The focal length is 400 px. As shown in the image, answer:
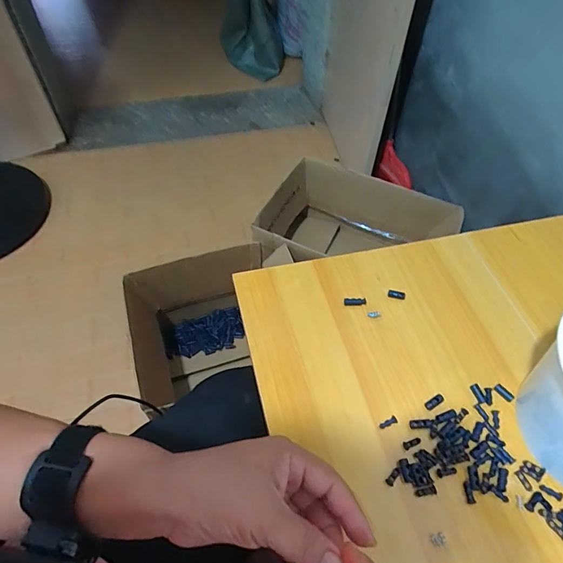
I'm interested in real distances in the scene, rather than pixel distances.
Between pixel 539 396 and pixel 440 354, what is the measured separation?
90mm

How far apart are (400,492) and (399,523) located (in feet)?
0.074

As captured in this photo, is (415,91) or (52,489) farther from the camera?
(415,91)

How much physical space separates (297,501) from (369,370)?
6.03 inches

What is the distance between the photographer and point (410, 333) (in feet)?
1.383

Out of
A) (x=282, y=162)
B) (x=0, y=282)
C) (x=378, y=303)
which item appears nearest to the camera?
(x=378, y=303)

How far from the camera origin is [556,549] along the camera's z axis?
1.026 feet

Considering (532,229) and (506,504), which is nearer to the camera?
(506,504)

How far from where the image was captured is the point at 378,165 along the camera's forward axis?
1.166 m

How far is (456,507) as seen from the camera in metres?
0.328

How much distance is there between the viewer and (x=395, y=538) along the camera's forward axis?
1.036 ft

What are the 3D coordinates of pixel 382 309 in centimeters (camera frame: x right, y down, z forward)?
(11.0, 3.1, 43.7)

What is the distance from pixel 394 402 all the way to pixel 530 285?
23.1 centimetres

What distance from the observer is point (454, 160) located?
3.128 ft

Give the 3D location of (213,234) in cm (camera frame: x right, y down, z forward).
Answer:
(-24.0, -16.6, 142.6)

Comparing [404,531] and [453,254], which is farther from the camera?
[453,254]

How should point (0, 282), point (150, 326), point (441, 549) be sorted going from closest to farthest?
1. point (441, 549)
2. point (150, 326)
3. point (0, 282)

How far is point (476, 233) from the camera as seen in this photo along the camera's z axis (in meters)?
0.506

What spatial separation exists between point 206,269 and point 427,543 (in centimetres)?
61.1

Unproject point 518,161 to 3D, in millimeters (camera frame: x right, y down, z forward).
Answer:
(442, -224, 750)

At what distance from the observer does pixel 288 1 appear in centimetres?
141.7

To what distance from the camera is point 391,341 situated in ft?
1.361

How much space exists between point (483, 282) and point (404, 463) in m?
0.231
